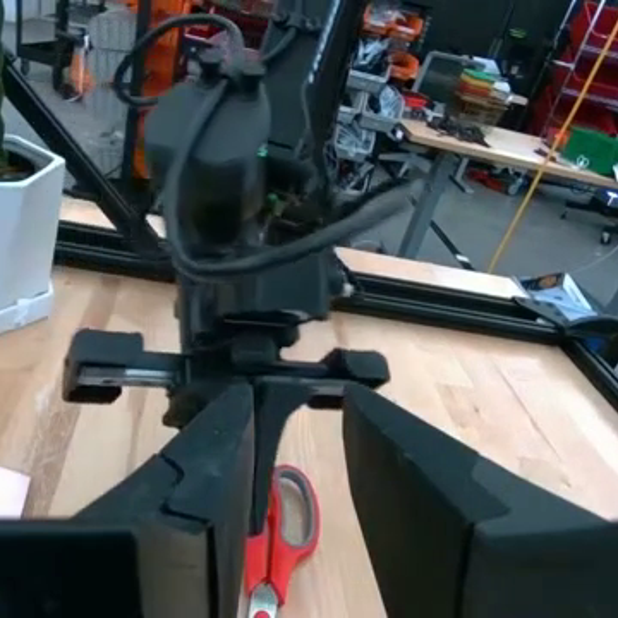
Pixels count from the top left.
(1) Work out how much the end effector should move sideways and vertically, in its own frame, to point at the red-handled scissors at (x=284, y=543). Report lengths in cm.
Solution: 1.5 to the right / 20.6 down
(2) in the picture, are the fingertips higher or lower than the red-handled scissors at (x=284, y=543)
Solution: higher
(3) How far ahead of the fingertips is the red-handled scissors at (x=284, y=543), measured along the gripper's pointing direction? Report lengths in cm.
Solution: 18.3
